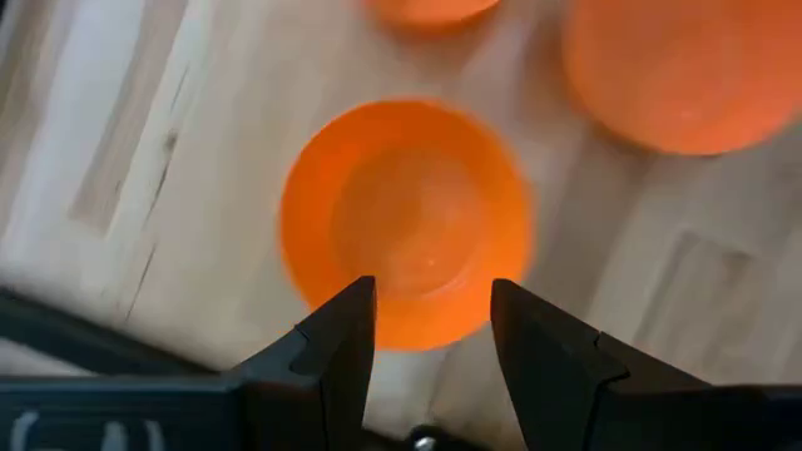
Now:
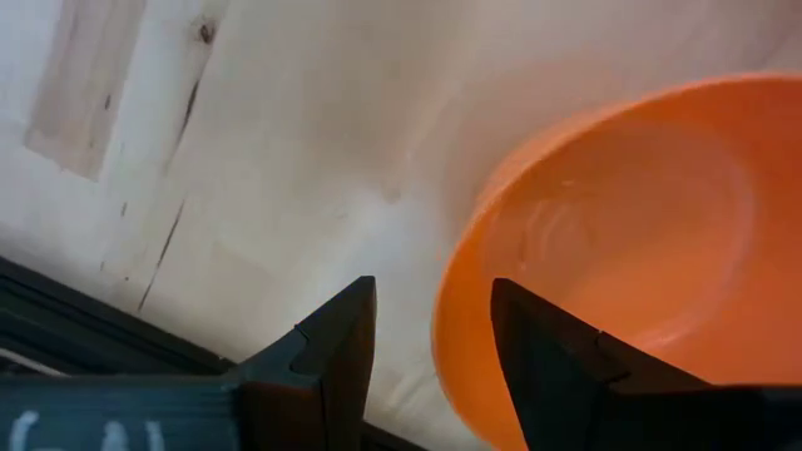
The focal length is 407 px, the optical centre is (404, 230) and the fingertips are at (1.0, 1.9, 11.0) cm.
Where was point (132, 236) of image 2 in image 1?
[123, 268]
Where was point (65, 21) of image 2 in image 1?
[101, 146]
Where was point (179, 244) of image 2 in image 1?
[152, 271]
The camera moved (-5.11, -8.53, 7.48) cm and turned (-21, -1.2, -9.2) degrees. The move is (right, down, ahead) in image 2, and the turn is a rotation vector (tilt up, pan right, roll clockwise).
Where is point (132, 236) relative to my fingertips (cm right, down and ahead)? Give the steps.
In image 1: (123, 268)
Lens distortion: small
Corrected for the turn = (123, 268) rotated by (21, 1.2, 9.2) degrees = (130, 69)
Parallax in y = 69 - 236 = -167 px
Pixels from centre = 69 - 230 = -161 px
Depth = (focal length · move down - pixels from centre · move ahead) / parallax = (407 · (-8.53) - (-161) · 7.48) / (-167) = (-3471.71 - (-1204.28)) / (-167) = -2267.43 / (-167) = 13.6 cm
Right of the camera = (x - centre x) · depth / focal length = (132 - 404) · 13.6 / 407 = -9.1 cm
Down from the camera = (y - centre y) · depth / focal length = (236 - 230) · 13.6 / 407 = 0.2 cm
Offset = (right, down, depth) - fingertips = (-9.1, 0.2, 13.6) - (1.0, 1.9, 11.0) = (-10.1, -1.7, 2.6) cm
Would the fingertips close on that exact spot? no
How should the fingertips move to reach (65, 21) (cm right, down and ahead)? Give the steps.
In image 1: (101, 146)
Lens distortion: small
Corrected for the turn = (101, 146) rotated by (21, 1.2, 9.2) degrees = (92, -87)
Parallax in y = -87 - 21 = -108 px
Pixels from centre = -87 - 230 = -317 px
Depth = (focal length · move down - pixels from centre · move ahead) / parallax = (407 · (-8.53) - (-317) · 7.48) / (-108) = (-3471.71 - (-2371.16)) / (-108) = -1100.55 / (-108) = 10.2 cm
Right of the camera = (x - centre x) · depth / focal length = (65 - 404) · 10.2 / 407 = -8.5 cm
Down from the camera = (y - centre y) · depth / focal length = (21 - 230) · 10.2 / 407 = -5.2 cm
Offset = (right, down, depth) - fingertips = (-8.5, -5.2, 10.2) - (1.0, 1.9, 11.0) = (-9.5, -7.1, -0.8) cm
Would the fingertips close on that exact spot? no
